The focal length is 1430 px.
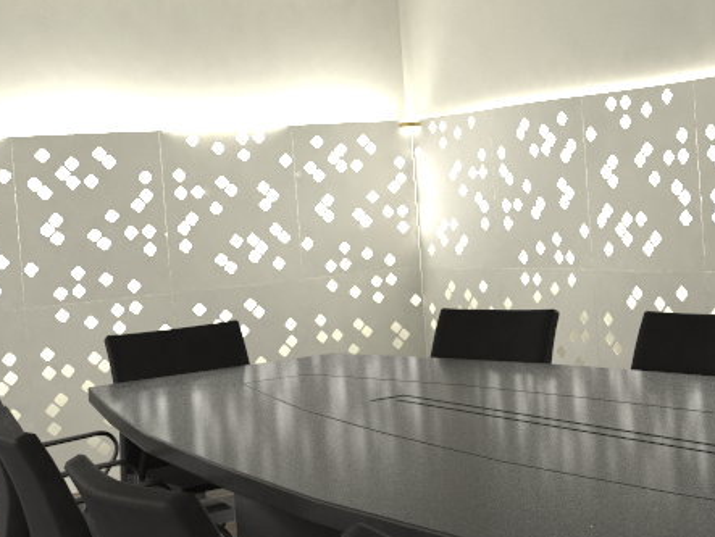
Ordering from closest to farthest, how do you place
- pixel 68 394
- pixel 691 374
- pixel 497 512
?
pixel 497 512 → pixel 691 374 → pixel 68 394

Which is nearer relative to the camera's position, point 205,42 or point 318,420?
point 318,420

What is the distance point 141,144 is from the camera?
569 cm

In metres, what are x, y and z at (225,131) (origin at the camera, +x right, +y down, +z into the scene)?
(-0.54, -0.56, 5.90)

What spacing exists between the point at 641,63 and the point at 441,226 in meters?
1.38

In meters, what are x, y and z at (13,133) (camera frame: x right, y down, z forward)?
(-1.33, -0.53, 5.59)

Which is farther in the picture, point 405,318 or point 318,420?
point 405,318

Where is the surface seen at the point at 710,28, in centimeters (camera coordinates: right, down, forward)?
(120, -81, 479)

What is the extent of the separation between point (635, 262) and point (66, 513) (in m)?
3.10

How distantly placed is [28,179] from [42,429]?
0.95m

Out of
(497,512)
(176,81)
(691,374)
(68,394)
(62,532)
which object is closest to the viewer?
(497,512)

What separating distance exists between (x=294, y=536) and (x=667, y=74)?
2619 millimetres

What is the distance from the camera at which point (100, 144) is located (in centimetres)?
559

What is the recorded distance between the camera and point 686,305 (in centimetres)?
490

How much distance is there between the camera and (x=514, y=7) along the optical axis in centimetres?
572

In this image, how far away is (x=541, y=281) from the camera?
18.5 ft

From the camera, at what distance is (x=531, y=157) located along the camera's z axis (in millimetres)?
5582

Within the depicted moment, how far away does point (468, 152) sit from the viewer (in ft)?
19.6

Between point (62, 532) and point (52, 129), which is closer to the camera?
point (62, 532)

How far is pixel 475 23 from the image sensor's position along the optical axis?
19.5ft

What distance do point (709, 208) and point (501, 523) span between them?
306 cm

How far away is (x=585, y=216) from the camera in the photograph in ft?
17.5

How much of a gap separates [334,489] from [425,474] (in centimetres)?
15
